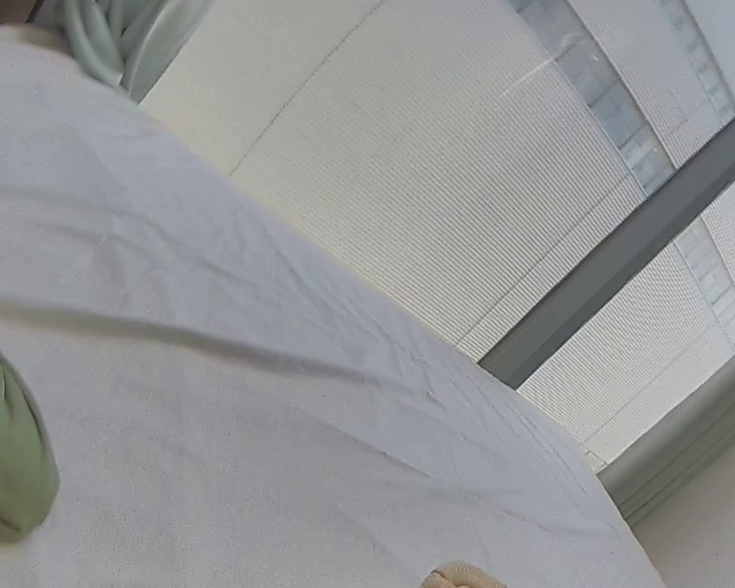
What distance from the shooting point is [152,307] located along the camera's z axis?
0.52m

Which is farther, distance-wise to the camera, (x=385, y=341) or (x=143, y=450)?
(x=385, y=341)

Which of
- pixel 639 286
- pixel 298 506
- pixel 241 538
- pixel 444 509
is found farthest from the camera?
pixel 639 286

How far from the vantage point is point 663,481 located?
1597 millimetres

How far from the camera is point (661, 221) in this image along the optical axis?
1.29m

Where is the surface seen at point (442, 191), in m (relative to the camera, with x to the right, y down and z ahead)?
(0.200, -0.291, 1.318)

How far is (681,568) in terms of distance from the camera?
144.8 cm

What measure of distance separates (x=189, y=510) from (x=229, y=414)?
134mm

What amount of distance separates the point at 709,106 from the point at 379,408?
1.47 meters

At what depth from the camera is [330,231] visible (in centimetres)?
132.6

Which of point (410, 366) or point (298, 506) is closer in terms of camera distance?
point (298, 506)

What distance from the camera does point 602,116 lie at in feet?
4.14

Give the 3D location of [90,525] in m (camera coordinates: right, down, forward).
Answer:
(-0.196, 0.144, 0.281)

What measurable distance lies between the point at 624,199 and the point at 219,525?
1.49m

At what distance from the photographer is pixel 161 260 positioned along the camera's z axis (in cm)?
60.9

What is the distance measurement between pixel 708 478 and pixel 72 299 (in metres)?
2.25

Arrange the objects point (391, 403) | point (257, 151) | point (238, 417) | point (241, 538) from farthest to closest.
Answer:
point (257, 151)
point (391, 403)
point (238, 417)
point (241, 538)

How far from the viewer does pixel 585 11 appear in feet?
3.70

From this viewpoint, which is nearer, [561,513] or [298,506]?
[298,506]

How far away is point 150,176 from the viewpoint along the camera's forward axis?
31.17 inches

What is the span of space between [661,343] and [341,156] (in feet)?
4.18

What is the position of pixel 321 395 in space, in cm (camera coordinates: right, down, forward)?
(-6.3, 13.2, 61.7)

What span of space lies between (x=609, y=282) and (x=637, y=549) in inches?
32.32
